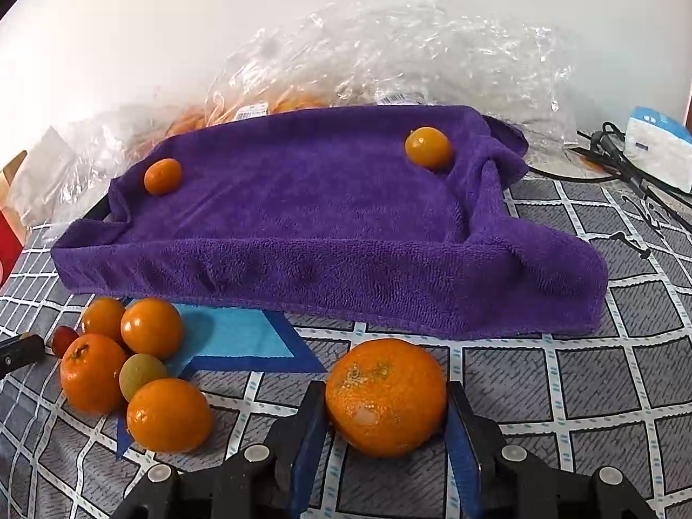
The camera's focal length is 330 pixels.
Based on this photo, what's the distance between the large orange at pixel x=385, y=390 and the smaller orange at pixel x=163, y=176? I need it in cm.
Looks like 29.2 centimetres.
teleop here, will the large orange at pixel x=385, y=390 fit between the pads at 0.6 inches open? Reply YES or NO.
NO
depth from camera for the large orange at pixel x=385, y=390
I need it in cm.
It's 9.7 centimetres away.
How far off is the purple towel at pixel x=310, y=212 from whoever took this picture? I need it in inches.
The purple towel at pixel x=310, y=212 sits about 8.1 inches away.
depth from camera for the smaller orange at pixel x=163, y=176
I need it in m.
It's roughly 0.243 metres from the lens.
